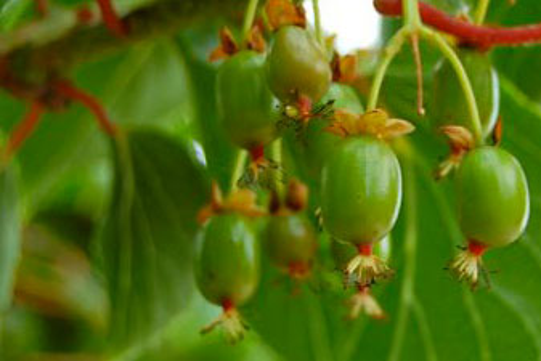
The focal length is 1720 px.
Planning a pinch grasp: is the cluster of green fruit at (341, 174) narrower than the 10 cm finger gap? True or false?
true

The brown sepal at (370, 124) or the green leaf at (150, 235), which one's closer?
That's the brown sepal.

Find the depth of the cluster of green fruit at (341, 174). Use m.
It's about 0.277 m away.

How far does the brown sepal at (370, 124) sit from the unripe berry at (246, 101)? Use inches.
It's about 0.9 in.

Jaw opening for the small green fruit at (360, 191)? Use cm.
It's about 1.3 cm across.

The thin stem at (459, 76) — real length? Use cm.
Looks like 2.1 cm.

